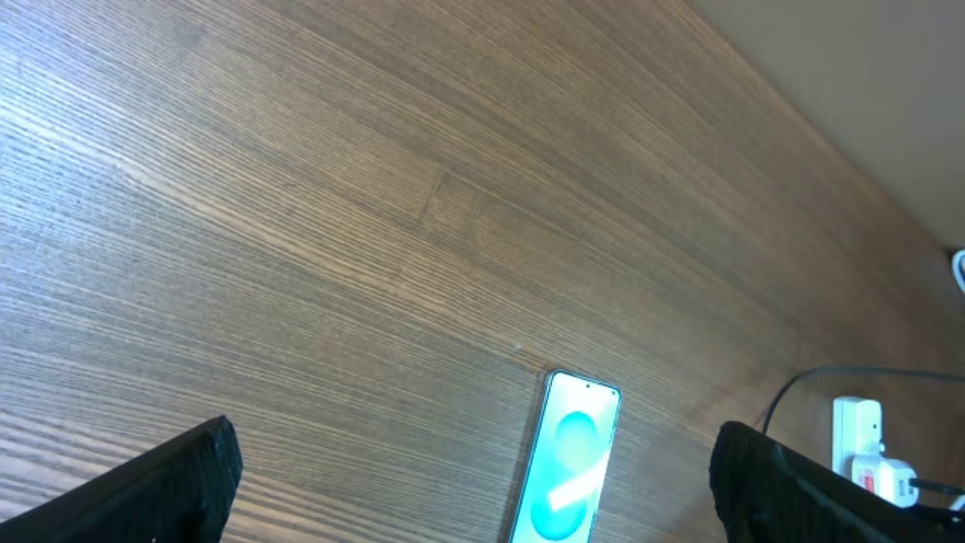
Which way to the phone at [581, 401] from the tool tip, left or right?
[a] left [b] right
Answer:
[b] right
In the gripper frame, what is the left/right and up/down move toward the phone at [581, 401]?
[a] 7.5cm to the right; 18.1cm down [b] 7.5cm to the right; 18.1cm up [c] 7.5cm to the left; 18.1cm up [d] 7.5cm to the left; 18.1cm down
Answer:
[a] 7.5cm to the right; 18.1cm down
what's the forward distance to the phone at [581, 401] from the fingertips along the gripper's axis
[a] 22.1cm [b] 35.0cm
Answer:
[a] 22.1cm
